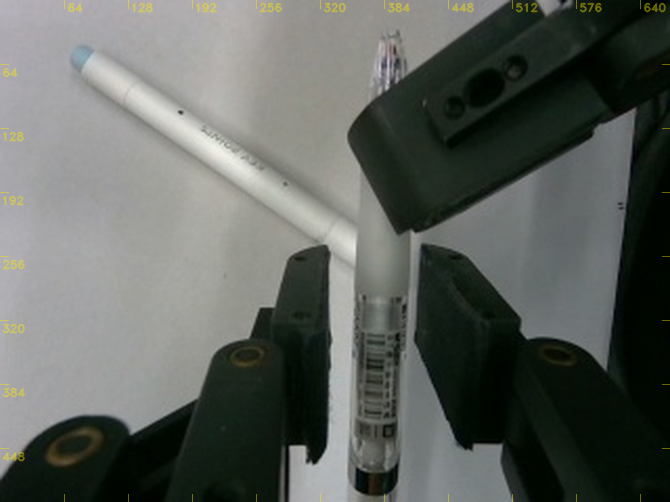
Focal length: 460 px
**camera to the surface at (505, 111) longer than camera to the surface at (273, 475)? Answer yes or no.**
Yes

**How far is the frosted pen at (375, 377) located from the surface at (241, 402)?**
Just about 2.7cm.

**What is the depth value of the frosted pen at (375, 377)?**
8.0cm or so.

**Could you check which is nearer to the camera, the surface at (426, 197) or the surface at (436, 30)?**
The nearer one is the surface at (426, 197).

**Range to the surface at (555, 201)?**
I'd estimate 16.9cm.

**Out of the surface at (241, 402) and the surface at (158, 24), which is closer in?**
The nearer one is the surface at (241, 402).

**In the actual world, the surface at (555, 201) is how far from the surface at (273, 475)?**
That's roughly 15.5cm.

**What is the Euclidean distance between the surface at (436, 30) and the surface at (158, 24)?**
Best guess: 11.1cm.

